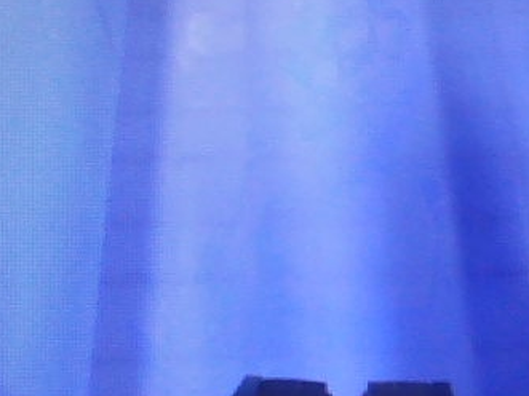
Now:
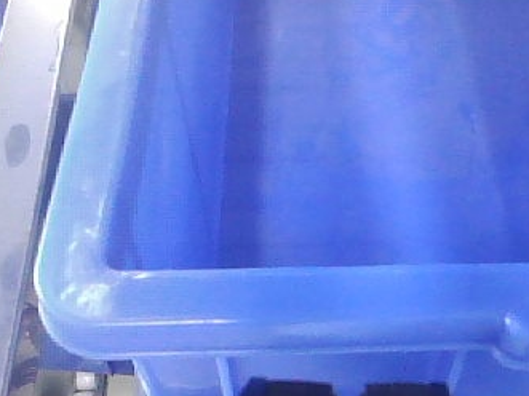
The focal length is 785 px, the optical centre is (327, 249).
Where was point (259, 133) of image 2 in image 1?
[151, 236]
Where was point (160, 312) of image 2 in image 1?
out of view
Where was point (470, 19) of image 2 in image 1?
[443, 41]
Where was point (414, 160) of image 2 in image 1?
[360, 277]
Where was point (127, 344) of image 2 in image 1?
out of view
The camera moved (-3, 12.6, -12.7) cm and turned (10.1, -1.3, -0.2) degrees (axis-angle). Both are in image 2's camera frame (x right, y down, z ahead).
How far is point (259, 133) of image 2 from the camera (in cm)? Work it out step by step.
Same point in image 1: (151, 236)
Lens distortion: small
Corrected for the turn = (151, 236) rotated by (-10.1, 1.3, 0.2) degrees = (167, 375)
Parallax in y = 375 - 133 = 242 px
Pixels from centre = 375 - 249 = 126 px
Depth = (focal length × move down - pixels from centre × move ahead) / parallax = (785 × 12.6 - 126 × (-12.7)) / 242 = (9891 - (-1600.2)) / 242 = 11491.2 / 242 = 47.5 cm
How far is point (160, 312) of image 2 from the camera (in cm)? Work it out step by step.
Same point in image 1: out of view, so can't triangulate
Estimated depth ≈ 19.3 cm
